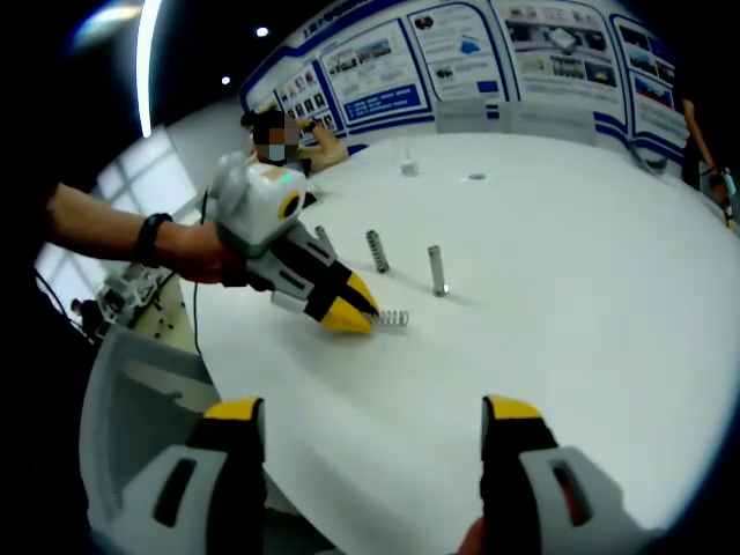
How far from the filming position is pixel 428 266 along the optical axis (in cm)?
29.1

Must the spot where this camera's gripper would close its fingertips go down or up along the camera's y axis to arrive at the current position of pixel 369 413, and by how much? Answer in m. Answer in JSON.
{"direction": "down", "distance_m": 0.042}

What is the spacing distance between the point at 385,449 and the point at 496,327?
142 mm

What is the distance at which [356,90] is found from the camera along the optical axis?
2.008 meters

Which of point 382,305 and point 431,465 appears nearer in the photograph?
point 431,465

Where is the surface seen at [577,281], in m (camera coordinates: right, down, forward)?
(0.225, -0.006, 0.198)

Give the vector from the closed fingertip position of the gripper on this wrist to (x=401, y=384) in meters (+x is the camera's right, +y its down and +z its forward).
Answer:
(0.020, 0.020, 0.066)

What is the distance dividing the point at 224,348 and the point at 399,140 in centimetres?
112.5

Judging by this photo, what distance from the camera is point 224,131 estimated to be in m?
3.180

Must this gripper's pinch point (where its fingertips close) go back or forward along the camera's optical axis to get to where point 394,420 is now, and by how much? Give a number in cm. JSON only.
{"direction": "forward", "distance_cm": 4.4}

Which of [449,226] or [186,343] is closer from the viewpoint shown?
[449,226]

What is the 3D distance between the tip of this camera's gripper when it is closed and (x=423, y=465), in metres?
0.073

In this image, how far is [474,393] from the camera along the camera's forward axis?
16.5 cm

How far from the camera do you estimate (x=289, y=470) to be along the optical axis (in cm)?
15.4

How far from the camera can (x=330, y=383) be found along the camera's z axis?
0.695ft

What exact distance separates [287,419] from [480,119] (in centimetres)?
206.5

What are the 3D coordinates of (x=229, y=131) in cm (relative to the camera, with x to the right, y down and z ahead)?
(-268.5, -290.7, 324.7)

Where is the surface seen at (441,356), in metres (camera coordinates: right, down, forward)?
(0.059, 0.060, 0.200)

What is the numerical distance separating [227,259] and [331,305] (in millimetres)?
103

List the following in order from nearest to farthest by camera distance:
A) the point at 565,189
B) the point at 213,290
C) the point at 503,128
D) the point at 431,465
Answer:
the point at 431,465 < the point at 565,189 < the point at 213,290 < the point at 503,128

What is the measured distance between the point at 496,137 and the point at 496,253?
776 millimetres

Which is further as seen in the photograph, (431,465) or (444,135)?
(444,135)

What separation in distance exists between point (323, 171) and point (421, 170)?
0.518 meters

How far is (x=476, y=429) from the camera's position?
144 mm

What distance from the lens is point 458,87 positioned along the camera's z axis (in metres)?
1.456

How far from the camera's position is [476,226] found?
0.323 m

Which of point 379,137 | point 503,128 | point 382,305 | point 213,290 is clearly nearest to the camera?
point 382,305
